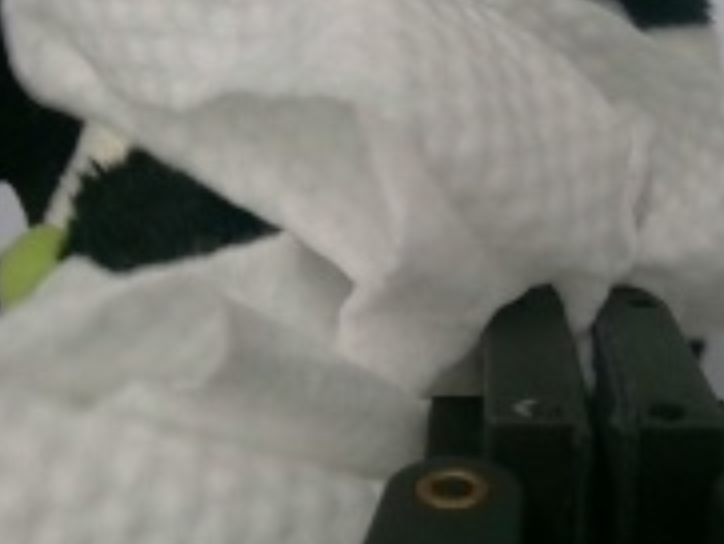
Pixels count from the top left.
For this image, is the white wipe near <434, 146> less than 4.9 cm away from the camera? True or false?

false

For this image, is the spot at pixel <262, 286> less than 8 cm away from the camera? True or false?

false

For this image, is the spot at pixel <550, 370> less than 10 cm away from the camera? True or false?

true

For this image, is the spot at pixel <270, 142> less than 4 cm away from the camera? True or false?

false

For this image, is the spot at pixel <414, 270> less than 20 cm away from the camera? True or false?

true

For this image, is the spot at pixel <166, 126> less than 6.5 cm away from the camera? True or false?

false

